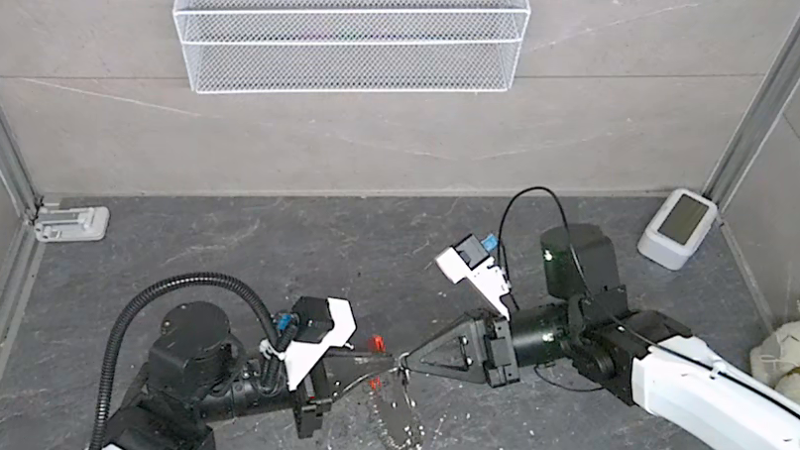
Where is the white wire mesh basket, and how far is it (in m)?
(461, 38), 0.899 m
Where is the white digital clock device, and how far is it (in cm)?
(686, 218), 114.9 cm
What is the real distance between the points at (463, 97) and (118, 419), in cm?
74.7
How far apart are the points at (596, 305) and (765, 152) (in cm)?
70.4
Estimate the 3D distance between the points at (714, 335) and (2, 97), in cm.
113.6
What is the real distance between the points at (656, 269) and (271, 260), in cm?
61.1
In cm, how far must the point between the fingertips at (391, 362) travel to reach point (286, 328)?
15.4
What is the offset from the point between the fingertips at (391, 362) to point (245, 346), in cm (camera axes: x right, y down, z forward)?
-13.0, -2.6, -8.7
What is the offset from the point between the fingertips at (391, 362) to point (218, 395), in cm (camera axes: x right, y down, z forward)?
-15.5, 1.9, -7.2
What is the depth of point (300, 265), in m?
1.145
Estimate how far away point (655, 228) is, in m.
1.137
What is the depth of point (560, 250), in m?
0.681
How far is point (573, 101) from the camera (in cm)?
112.9
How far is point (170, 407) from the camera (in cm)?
62.0
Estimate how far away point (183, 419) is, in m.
0.618
